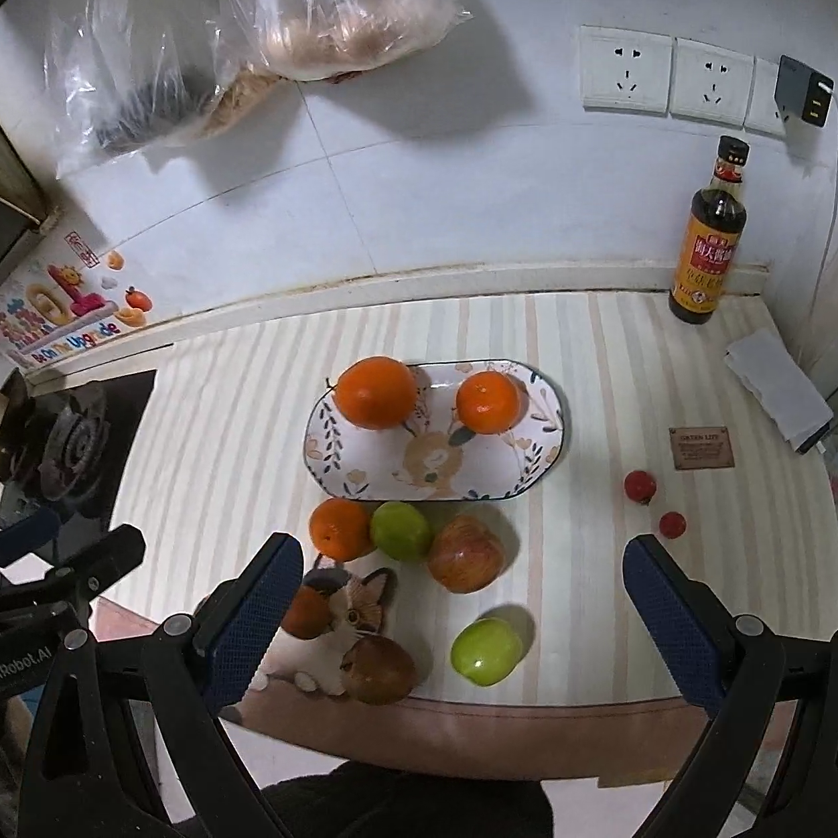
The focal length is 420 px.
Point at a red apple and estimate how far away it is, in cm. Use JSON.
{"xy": [467, 553], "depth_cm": 31.9}
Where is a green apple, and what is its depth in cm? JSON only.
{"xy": [398, 530], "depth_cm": 34.7}
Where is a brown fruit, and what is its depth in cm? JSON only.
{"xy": [379, 669], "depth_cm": 28.8}
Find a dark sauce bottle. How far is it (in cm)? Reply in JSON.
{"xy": [710, 236], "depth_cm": 33.9}
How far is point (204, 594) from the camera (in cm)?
39.0
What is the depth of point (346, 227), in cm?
44.4
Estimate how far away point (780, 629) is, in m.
0.28
